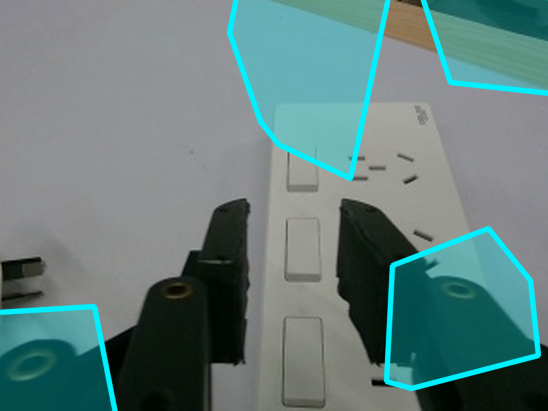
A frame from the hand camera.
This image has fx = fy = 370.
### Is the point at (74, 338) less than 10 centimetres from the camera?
no

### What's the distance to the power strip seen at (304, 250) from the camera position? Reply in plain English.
The power strip seen at (304, 250) sits about 15.2 centimetres away.

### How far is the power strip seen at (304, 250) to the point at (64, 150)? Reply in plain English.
Approximately 17.2 centimetres.

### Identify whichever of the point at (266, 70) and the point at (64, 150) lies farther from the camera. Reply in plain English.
The point at (266, 70) is deeper.

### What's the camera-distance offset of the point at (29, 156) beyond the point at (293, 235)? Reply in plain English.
7.0 centimetres farther.

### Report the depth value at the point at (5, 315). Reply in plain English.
Somewhere near 16.6 centimetres.

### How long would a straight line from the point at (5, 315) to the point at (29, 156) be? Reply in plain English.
The distance is about 10.6 centimetres.

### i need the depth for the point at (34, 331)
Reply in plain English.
Looks like 16.1 centimetres.

